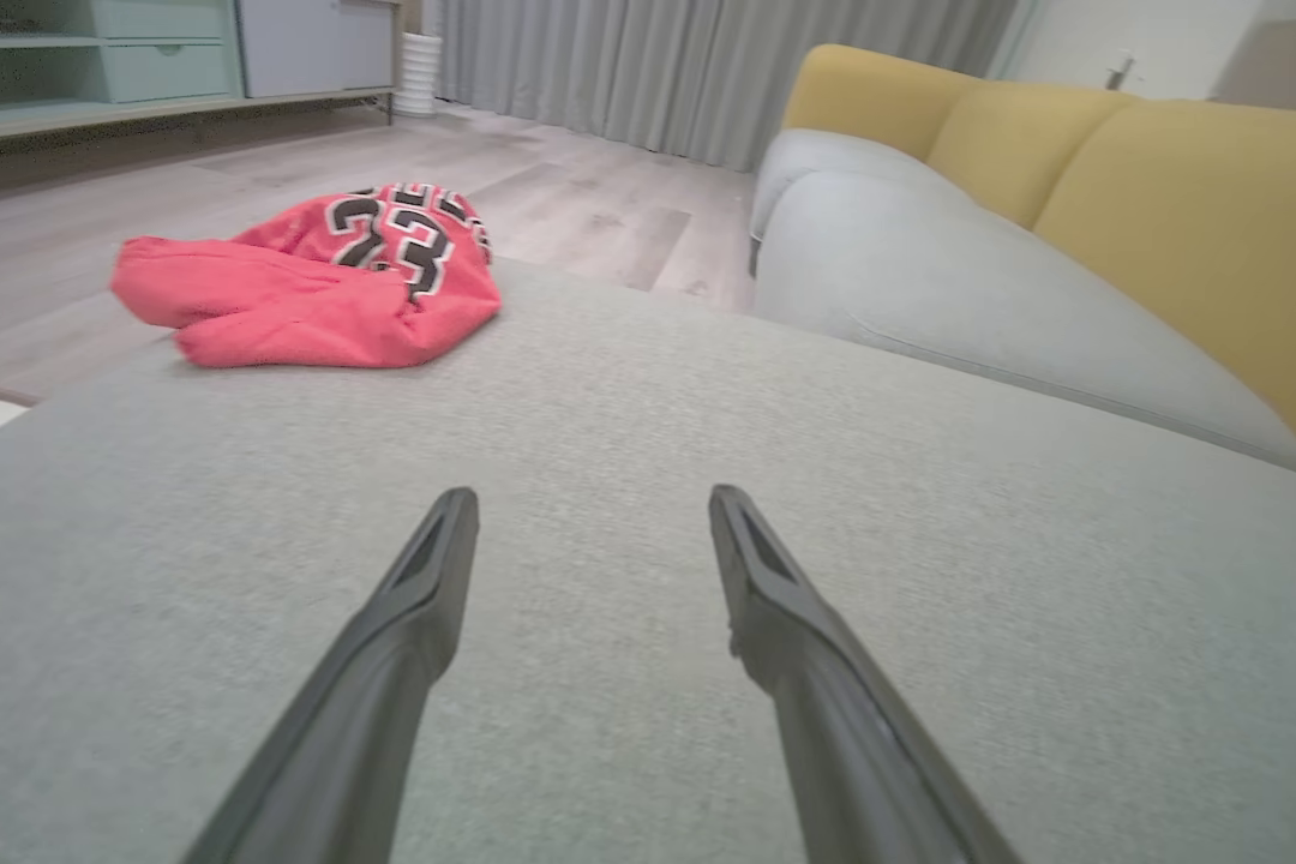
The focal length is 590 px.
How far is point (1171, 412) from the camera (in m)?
0.579
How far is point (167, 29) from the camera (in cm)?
154.5
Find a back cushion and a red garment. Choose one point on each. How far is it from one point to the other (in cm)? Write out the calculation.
Back cushion: at (1200, 211), depth ≈ 90.2 cm
Red garment: at (262, 307), depth ≈ 32.7 cm
Offset in the image plane ≈ 122.1 cm
Depth offset = 90.2 - 32.7 = 57.5 cm
Total distance = √(offset in the image plane² + depth offset²) = √(122.1² + 57.5²) = 135.0 cm
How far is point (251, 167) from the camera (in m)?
1.829
